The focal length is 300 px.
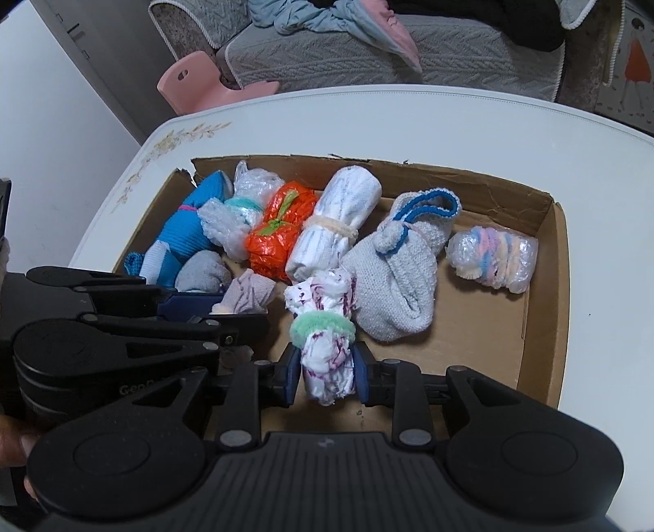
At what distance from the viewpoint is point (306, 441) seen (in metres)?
0.055

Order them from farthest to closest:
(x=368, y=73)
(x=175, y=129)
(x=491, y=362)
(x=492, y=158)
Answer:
(x=368, y=73)
(x=175, y=129)
(x=492, y=158)
(x=491, y=362)

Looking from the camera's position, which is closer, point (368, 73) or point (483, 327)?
point (483, 327)

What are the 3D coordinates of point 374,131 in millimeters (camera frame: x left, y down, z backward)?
(-46, -130, -254)

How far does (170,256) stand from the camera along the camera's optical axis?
0.617ft

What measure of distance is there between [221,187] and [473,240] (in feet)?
0.580

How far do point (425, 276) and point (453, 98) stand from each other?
0.757ft

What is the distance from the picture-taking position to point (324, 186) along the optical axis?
8.02 inches

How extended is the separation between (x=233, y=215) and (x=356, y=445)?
6.43 inches

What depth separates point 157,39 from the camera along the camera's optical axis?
0.824 m

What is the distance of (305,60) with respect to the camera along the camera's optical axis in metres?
0.755

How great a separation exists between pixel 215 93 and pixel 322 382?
1024 millimetres

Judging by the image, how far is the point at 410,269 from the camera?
13.7 cm

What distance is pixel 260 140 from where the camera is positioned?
0.297m

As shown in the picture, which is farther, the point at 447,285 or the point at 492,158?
the point at 492,158

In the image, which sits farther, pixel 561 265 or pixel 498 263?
pixel 498 263

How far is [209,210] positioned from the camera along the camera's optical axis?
7.00 inches

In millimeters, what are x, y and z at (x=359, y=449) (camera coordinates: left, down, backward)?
(-7, 35, -52)

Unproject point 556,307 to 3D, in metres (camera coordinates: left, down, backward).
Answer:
(-0.104, 0.016, -0.106)

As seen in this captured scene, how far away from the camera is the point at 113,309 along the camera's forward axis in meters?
0.131

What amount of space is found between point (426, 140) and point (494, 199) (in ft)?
0.344

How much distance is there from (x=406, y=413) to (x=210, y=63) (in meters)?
1.092

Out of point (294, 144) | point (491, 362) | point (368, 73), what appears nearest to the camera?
point (491, 362)
